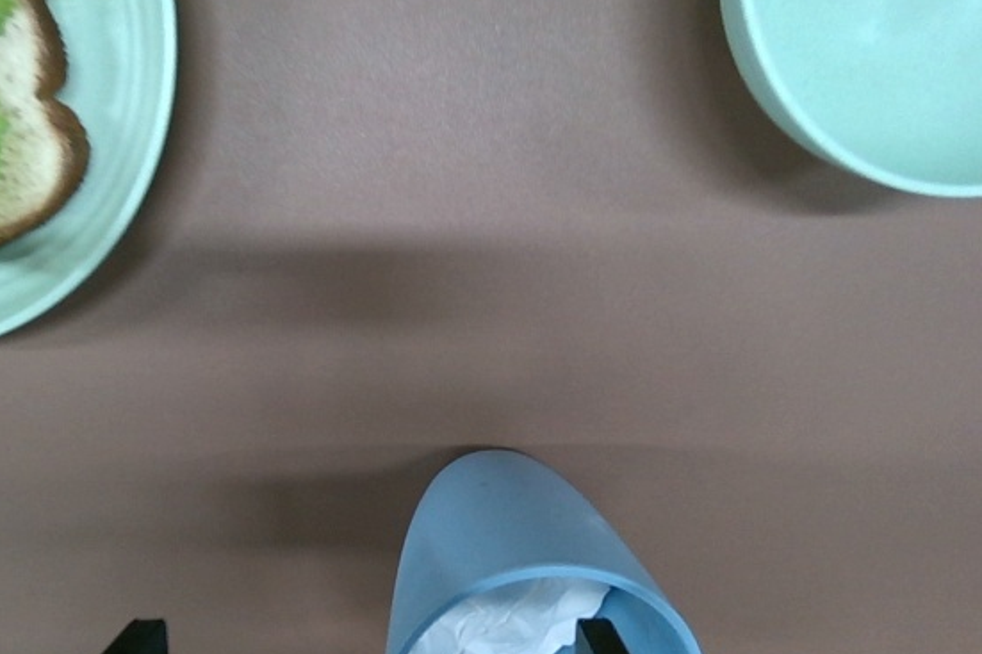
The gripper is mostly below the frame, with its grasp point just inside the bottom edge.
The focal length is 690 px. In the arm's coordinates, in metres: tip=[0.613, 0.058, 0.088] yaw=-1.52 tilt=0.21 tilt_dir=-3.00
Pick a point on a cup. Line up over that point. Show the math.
Cup: pixel (501, 521)
Spot straight below the gripper: (383, 466)
Offset right in the image ≈ 0.035 m
Offset up in the image ≈ 0.013 m, ignoring height (the point only appears below the landing spot because of the viewpoint)
Image right, in the arm's axes = (cos(yaw), sin(yaw)) = (cos(-1.52), sin(-1.52)) = (0.051, -0.999)
Image up, in the arm's axes = (-sin(yaw), cos(yaw)) = (0.999, 0.051)
Move = offset right × image right + offset up × image up = 0.035 × (0.051, -0.999) + 0.013 × (0.999, 0.051) = (0.015, -0.034) m
Goal = tip + move = (0.613, 0.058) + (0.015, -0.034) = (0.628, 0.024) m
Length of the move = √(0.015² + (-0.034)²) = 0.037 m
Lined up before the move (within 0.02 m)? 0.037 ≥ 0.02, so no
